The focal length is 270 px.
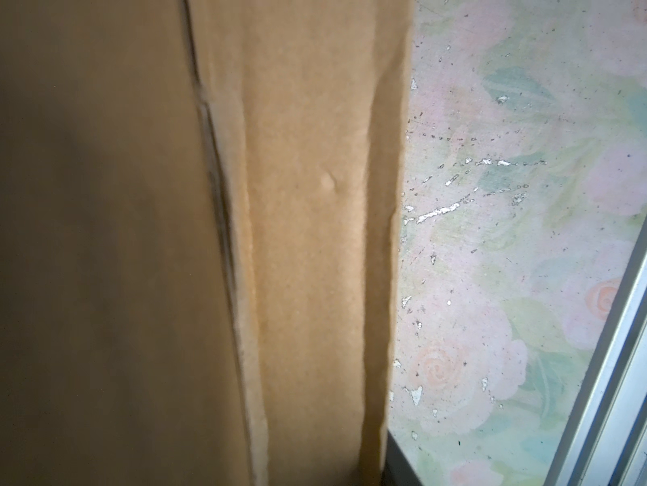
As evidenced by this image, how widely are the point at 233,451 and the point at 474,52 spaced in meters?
0.259

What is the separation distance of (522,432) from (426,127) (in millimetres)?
245

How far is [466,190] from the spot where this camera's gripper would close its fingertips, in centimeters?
19.2

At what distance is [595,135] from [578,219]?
0.180 feet

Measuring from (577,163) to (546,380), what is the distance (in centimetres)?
15.7

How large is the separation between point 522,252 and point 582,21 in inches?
5.83

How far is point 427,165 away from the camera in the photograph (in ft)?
0.701

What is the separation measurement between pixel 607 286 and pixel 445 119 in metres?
0.171

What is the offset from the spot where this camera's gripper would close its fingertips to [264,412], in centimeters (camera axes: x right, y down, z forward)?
(-0.7, -2.6, -3.7)

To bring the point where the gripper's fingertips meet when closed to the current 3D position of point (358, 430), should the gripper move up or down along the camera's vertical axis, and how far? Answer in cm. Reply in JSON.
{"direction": "up", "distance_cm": 2.3}

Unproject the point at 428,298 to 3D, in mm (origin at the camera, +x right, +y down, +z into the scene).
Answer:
(83, 43, 219)

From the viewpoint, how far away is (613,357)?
217 millimetres

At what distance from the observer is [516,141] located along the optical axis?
210mm

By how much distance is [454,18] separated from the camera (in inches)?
8.17

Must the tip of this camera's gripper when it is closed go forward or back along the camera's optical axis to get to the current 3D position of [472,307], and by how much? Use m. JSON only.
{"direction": "forward", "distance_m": 0.129}

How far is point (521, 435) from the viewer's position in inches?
8.80

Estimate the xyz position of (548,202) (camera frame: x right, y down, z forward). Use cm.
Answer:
(16.6, -2.7, 21.2)

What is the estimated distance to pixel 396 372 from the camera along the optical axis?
224mm

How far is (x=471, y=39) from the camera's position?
0.208 m

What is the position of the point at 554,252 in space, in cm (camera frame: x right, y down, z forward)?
(17.4, 0.7, 21.4)

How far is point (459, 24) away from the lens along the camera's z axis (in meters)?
0.208

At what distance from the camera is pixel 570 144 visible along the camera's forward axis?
20.9cm
